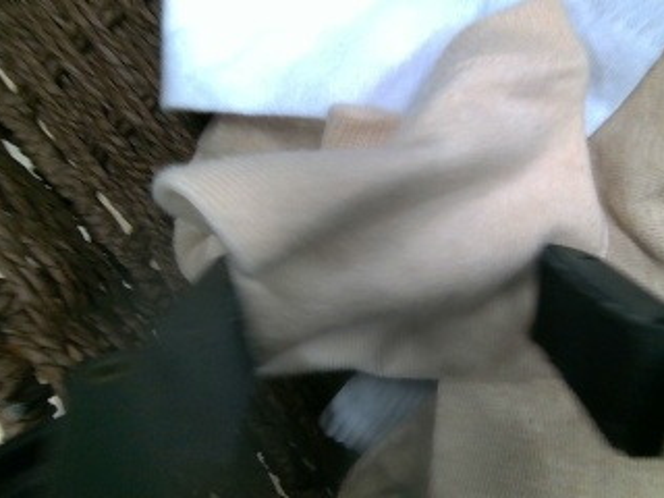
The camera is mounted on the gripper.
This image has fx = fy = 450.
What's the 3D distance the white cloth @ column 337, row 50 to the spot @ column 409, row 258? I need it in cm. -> Roughly 6.1 cm.
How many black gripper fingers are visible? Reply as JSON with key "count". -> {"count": 2}
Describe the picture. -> A blurry close-up shows two black gripper fingers around a bunched beige cloth, with more beige and white fabric nearby and a dark brown woven surface at the left.
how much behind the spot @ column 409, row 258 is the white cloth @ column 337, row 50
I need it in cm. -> My estimate is 3.1 cm.
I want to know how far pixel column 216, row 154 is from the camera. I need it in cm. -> Looks like 12.5 cm.
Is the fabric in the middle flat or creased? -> It is creased and bunched up.
